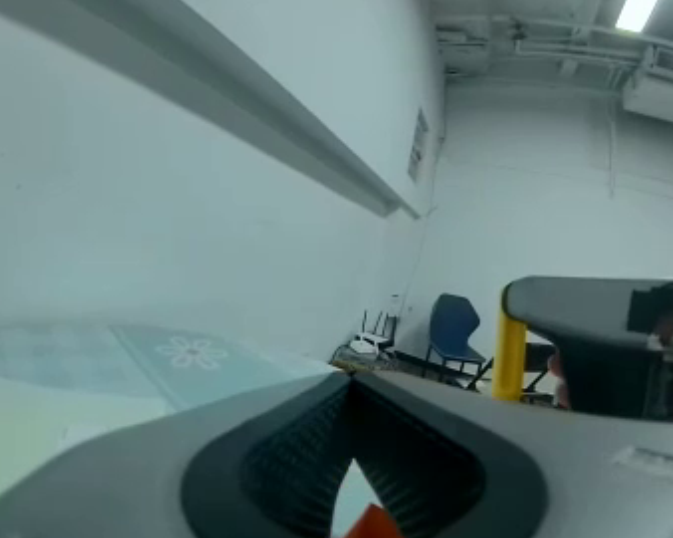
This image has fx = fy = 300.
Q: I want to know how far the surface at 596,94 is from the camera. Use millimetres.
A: 2209 millimetres
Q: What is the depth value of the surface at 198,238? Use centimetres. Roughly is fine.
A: 89 centimetres
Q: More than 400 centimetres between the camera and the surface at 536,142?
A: no
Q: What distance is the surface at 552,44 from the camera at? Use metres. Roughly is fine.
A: 1.86 metres
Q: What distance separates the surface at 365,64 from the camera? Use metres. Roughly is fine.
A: 1.21 metres
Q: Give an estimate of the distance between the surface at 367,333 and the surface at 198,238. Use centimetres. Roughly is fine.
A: 179 centimetres
